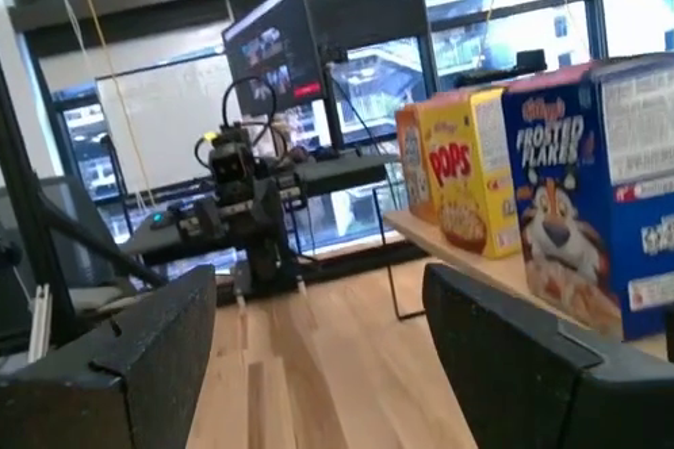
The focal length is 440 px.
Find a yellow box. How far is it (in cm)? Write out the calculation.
Position in the image: (462, 126)
Edges: (459, 91), (478, 254)
Apparent size = sqrt((478 - 459)^2 + (254 - 91)^2) = 164 px
Actual size ≈ 12.5 cm
Distance from the camera = focal length * actual size / apparent size = 440 * 12.5 / 164 = 33.5 cm
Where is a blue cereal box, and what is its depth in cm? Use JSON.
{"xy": [601, 139], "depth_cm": 18.0}
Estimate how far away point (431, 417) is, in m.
0.390
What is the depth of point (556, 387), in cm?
6.0
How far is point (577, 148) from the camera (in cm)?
19.4
